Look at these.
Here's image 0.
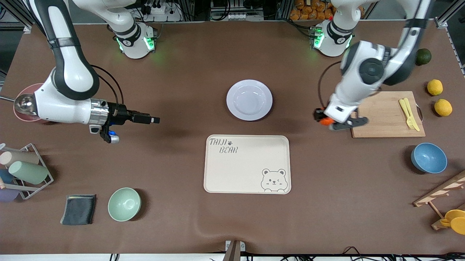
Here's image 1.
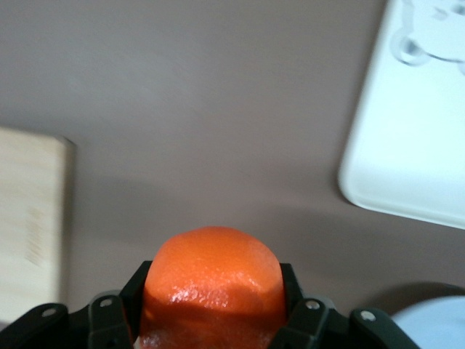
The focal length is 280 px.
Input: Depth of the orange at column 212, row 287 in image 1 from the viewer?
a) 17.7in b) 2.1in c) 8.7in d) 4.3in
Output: d
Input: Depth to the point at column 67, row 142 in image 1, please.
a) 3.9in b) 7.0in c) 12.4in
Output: c
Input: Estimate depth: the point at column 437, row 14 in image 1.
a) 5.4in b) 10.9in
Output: b
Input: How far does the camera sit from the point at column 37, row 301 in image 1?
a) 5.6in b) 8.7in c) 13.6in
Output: c
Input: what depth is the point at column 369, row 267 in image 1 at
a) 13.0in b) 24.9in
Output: a
